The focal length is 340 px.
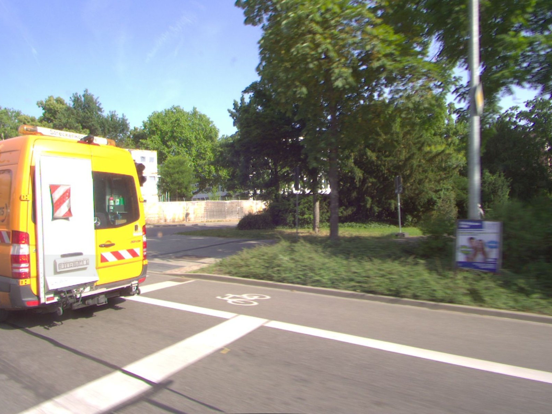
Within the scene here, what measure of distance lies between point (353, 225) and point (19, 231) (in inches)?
795

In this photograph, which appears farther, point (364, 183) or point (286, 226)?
point (364, 183)

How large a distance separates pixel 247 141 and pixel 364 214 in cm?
1064

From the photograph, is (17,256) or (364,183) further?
(364,183)

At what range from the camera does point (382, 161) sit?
76.3 feet

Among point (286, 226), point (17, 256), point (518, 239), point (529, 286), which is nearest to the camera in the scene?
point (17, 256)

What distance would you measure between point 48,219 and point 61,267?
61cm

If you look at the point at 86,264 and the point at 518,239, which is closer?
the point at 86,264

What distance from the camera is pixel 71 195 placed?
426 cm

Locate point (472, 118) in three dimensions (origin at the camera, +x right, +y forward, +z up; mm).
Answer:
(3490, 6176, 1503)

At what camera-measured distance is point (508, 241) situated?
7.09m

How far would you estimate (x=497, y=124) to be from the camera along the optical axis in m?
12.4

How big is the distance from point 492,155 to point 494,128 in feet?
89.2

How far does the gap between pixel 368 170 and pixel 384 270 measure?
59.4ft

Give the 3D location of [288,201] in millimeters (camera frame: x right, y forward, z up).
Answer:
(882, 23872, 332)

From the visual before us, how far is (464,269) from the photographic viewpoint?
6237 mm

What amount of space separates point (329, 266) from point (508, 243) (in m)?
3.42

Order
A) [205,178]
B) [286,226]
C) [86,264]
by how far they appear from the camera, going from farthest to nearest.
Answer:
[205,178], [286,226], [86,264]

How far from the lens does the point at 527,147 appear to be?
3531cm

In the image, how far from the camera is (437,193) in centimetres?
2355

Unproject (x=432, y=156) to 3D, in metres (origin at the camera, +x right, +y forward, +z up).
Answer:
(10.27, 22.77, 3.20)

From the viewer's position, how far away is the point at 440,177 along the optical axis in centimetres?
2534

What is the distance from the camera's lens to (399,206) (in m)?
24.1
